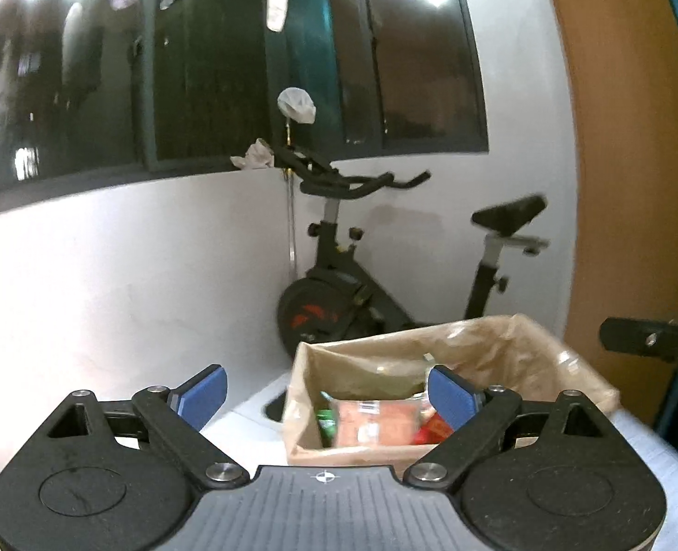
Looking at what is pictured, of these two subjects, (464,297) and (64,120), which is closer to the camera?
(64,120)

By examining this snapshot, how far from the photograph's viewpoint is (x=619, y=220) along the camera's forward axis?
1.651ft

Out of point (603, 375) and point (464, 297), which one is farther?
point (464, 297)

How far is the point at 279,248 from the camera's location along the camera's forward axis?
5.058 ft

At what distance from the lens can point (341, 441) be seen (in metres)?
0.286

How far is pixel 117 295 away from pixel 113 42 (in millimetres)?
943

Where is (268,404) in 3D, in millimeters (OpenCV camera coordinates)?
(-297, 547, 1390)

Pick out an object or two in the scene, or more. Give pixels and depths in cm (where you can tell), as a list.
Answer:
- orange packet (371, 421): 30.1 cm
- exercise bike (357, 289): 122.1 cm
- cardboard box (357, 454): 22.8 cm
- light checked cloth (640, 442)
- wooden door panel (631, 159)
- white wall (124, 289): 93.4 cm

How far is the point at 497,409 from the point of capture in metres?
0.083

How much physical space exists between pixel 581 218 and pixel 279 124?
1394 millimetres

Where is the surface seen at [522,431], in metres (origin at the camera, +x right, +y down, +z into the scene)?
(0.052, 0.043, 0.081)

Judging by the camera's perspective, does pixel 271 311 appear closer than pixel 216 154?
No

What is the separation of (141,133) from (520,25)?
142.1 centimetres

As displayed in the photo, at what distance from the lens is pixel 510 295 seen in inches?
46.49

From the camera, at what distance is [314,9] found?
1.426 metres

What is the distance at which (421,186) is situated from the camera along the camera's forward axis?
127.3cm

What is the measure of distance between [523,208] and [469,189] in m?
0.387

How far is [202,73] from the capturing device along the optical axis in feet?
4.059
